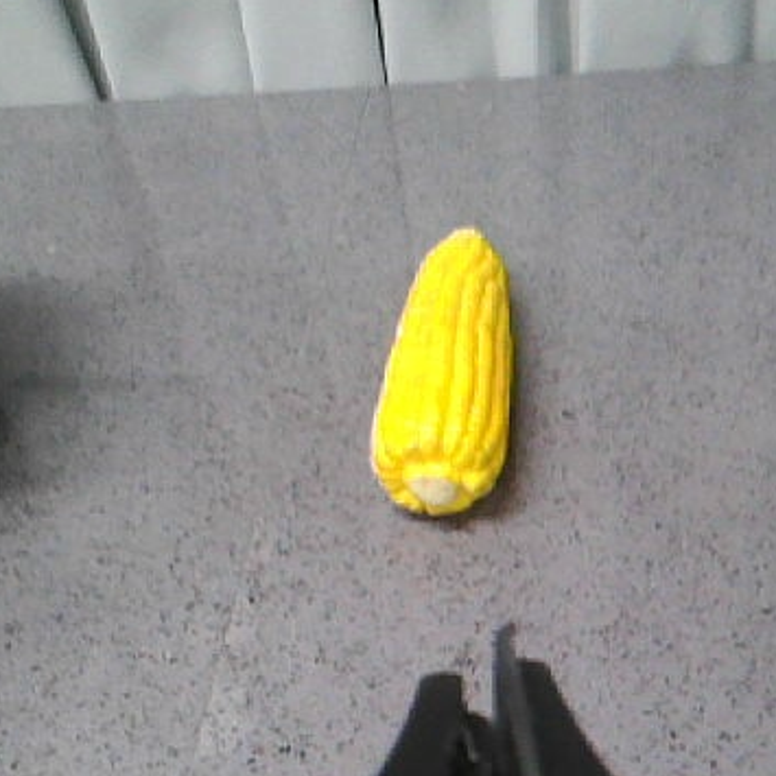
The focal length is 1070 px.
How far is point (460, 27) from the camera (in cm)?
71.0
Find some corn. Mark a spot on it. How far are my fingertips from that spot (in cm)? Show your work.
Where the fingertips would meet: pixel (494, 753), depth ≈ 11.7 cm
Corn: pixel (442, 405), depth ≈ 39.9 cm
Forward = object depth − fingertip depth = 39.9 − 11.7 = 28.2 cm
Right of the fingertips ≈ -1.2 cm
Down from the fingertips ≈ -5.1 cm
Total distance = √(forward² + right² + down²) = √(28.2² + (-1.2)² + (-5.1)²) = 28.7 cm
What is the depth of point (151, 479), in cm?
44.5
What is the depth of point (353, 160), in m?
0.650
